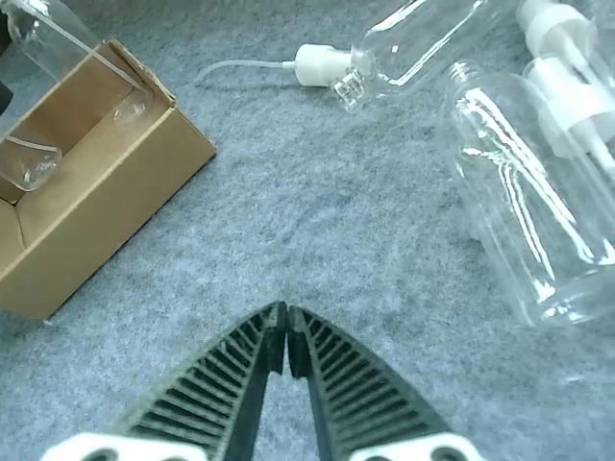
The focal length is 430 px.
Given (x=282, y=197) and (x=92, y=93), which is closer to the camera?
(x=282, y=197)

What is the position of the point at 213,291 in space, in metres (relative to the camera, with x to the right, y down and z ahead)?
(-0.053, 0.031, 0.220)

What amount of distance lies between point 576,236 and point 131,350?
211 mm

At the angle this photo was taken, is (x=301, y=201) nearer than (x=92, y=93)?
Yes

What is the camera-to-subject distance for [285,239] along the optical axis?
0.21 meters

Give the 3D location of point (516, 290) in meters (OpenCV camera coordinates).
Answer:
(0.071, 0.021, 0.156)

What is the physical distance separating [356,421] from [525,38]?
198 millimetres

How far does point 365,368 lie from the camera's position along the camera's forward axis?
0.10 metres

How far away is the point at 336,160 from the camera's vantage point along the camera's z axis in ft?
0.73

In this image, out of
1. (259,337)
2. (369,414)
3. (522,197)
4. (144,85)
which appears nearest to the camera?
(369,414)

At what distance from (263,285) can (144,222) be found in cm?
10.4

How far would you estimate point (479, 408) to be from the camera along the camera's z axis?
0.474 feet

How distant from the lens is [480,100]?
200 millimetres

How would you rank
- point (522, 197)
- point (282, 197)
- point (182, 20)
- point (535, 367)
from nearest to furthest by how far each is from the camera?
point (535, 367) < point (522, 197) < point (282, 197) < point (182, 20)

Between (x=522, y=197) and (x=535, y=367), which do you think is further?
(x=522, y=197)

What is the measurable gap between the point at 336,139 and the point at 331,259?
70 mm

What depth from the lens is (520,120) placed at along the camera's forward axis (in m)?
0.19

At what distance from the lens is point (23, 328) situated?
10.81 inches

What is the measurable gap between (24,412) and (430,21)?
0.31 metres

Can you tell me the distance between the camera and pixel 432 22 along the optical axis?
0.786ft

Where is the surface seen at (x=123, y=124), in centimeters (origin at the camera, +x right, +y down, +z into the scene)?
(-15.1, -8.3, 33.8)

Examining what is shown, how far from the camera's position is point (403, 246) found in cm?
18.5

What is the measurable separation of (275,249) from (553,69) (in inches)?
5.59
